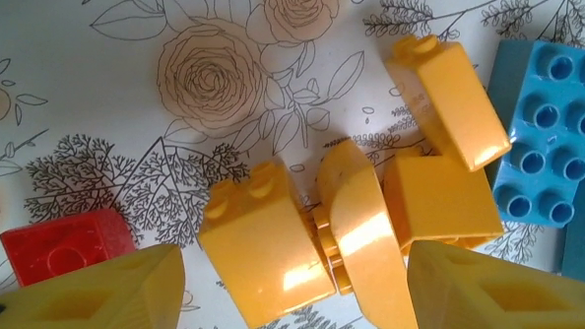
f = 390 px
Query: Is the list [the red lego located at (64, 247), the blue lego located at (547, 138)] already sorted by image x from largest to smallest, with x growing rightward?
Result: no
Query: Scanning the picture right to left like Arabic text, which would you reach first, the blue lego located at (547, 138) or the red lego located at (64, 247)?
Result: the blue lego
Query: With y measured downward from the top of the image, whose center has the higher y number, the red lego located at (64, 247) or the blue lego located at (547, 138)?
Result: the red lego
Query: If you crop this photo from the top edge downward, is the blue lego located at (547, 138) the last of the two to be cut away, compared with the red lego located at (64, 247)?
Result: no
